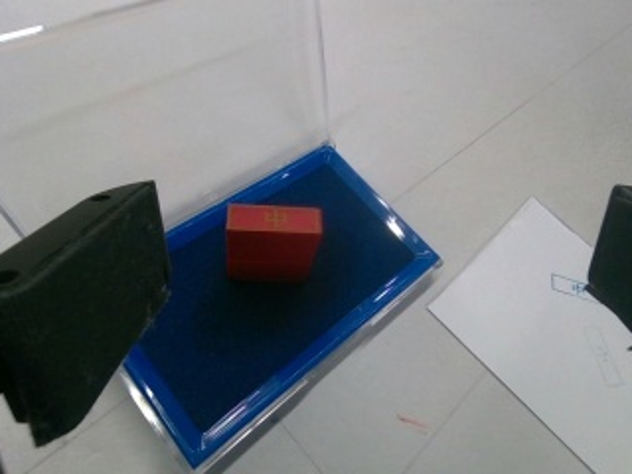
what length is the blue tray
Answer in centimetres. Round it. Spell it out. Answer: thirteen centimetres
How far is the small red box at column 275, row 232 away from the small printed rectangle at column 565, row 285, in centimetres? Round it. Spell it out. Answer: seventeen centimetres
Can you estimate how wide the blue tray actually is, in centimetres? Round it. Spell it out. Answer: eight centimetres
